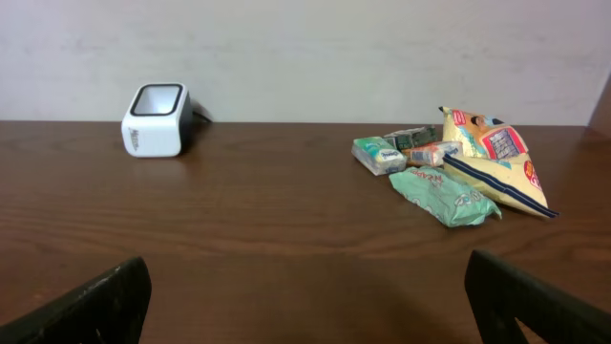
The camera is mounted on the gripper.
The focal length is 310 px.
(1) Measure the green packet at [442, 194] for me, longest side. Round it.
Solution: 10 centimetres
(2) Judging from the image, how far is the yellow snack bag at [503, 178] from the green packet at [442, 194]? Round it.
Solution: 7 centimetres
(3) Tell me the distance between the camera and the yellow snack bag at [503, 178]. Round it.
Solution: 35 centimetres
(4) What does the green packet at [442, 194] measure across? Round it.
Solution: 5 centimetres
